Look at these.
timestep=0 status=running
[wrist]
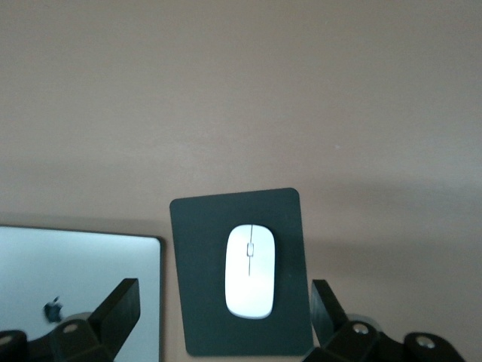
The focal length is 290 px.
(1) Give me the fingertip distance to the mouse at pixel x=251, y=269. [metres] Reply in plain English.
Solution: From the fingertips, the distance to the mouse at pixel x=251, y=269 comes to 0.180 m.
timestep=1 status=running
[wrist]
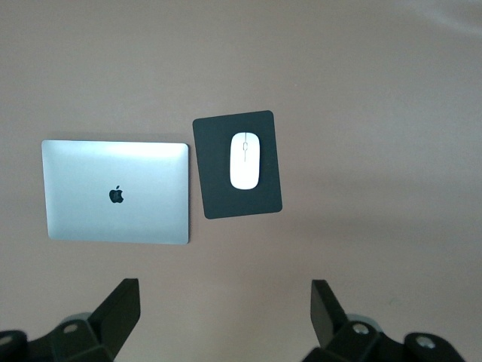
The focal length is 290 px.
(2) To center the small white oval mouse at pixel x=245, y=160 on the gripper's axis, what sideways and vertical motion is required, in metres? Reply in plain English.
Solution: To aim the arm at the small white oval mouse at pixel x=245, y=160, jog it 0.013 m right and 0.073 m up.
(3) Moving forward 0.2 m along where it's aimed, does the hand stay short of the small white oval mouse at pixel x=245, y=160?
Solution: yes
